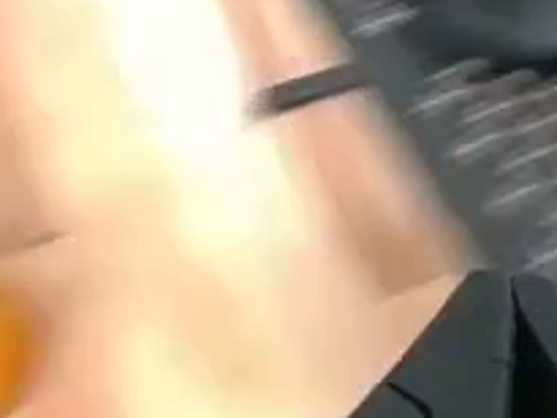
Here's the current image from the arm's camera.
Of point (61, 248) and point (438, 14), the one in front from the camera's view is point (438, 14).
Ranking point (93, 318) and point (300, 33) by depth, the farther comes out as point (300, 33).
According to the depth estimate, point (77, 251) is 36 centimetres from the camera.
